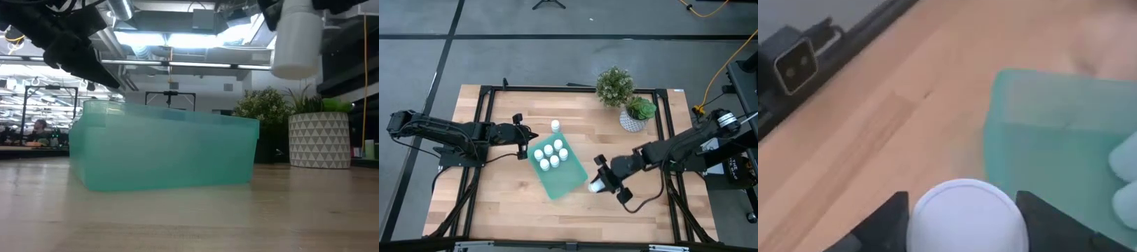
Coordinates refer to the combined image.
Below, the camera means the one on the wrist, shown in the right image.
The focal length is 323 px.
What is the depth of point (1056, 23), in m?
0.41
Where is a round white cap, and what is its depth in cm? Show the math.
Location: (965, 242)
Edge pixels: (906, 243), (1028, 243)
Size in the image = 1028 - 906 = 122 px
True size ≈ 3.4 cm
Distance from the camera = focal length · true size / size in the image = 323 · 3.4 / 122 = 9.0 cm
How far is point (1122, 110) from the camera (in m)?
0.31
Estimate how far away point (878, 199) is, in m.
0.28
